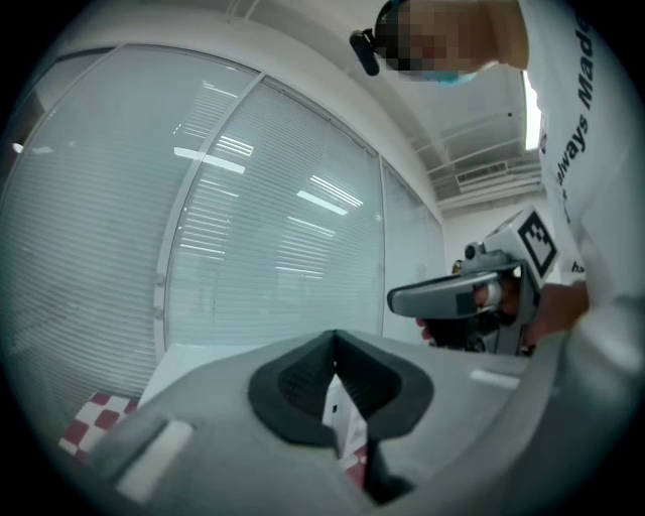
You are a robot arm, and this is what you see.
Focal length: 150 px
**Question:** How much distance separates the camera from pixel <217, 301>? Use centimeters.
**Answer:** 40.7 centimeters

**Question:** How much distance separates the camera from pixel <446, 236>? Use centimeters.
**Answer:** 265.9 centimeters

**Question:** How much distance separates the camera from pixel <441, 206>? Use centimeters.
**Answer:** 260.2 centimeters

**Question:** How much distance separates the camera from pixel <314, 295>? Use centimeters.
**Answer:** 66.0 centimeters

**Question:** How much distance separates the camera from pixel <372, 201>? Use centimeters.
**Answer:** 107.2 centimeters

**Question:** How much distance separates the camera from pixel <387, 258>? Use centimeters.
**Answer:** 112.4 centimeters

